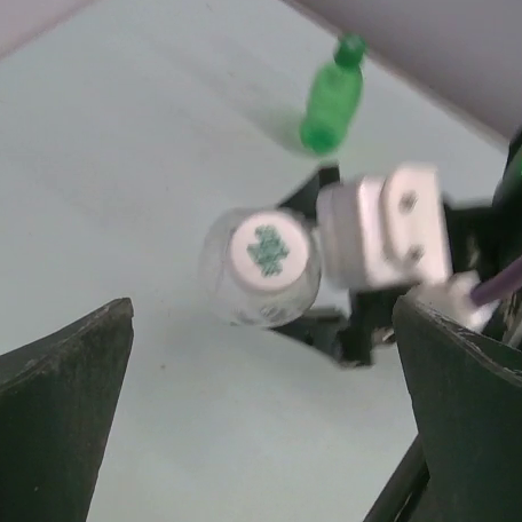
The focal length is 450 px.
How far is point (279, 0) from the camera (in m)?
0.701
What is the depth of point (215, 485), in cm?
42.7
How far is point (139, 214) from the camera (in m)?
0.529
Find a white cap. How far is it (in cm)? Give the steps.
Pixel: (270, 246)
Endpoints: (239, 281), (298, 222)
Span in pixels = √((298 − 239)² + (281 − 222)²) = 83 px
True span ≈ 3.1 cm
Distance from the camera = focal length × true span / span in pixels = 450 × 3.1 / 83 = 16.8 cm
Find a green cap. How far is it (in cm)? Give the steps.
Pixel: (352, 46)
Endpoints: (335, 50), (365, 50)
Span in pixels = 365 − 335 = 30 px
True span ≈ 3.0 cm
Distance from the camera = focal length × true span / span in pixels = 450 × 3.0 / 30 = 45.0 cm
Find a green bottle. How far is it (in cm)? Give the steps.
Pixel: (334, 99)
Endpoints: (311, 86), (358, 101)
Span in pixels = √((358 − 311)² + (101 − 86)²) = 49 px
True span ≈ 5.7 cm
Distance from the camera = focal length × true span / span in pixels = 450 × 5.7 / 49 = 52.3 cm
